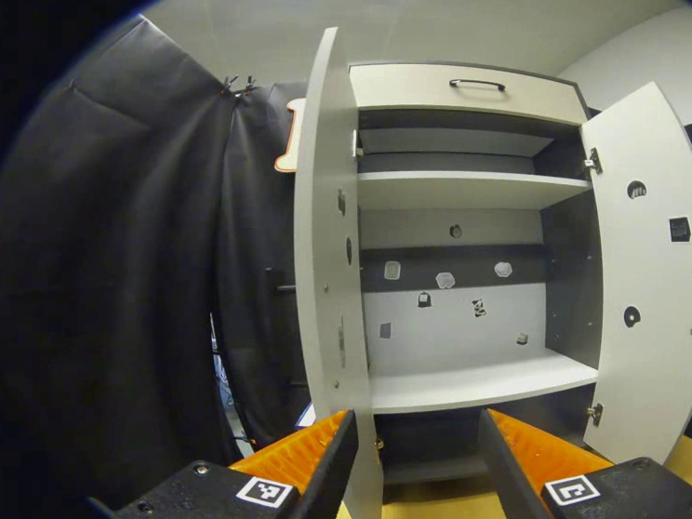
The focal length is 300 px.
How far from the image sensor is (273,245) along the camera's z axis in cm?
78.6

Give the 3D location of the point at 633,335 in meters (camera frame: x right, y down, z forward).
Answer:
(0.460, 0.133, 0.298)

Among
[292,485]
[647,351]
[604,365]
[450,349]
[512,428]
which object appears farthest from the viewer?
[450,349]

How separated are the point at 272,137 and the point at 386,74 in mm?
419

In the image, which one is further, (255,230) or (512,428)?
(255,230)

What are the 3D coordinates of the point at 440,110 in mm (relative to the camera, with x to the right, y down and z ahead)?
(161, -335, 491)

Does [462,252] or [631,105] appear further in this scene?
[462,252]

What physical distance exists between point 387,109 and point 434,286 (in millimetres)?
483

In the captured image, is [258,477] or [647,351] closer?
[258,477]

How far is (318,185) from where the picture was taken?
226 millimetres

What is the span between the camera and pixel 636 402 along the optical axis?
25.0 centimetres

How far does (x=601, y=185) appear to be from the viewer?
39.1cm

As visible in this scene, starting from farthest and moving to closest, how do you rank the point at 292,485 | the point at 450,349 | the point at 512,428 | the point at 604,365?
the point at 450,349 > the point at 604,365 > the point at 512,428 > the point at 292,485

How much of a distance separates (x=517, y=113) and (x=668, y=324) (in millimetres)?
515

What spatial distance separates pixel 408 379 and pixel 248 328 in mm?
442

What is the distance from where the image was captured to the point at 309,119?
21.7 cm

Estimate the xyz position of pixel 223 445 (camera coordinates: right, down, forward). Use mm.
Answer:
(-391, 564, 635)

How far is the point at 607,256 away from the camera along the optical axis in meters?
0.385

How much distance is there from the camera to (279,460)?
3.53 inches

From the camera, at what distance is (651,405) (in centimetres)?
21.3

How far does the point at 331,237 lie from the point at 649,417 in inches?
21.98

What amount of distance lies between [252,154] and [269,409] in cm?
82.4

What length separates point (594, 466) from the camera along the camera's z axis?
51 millimetres
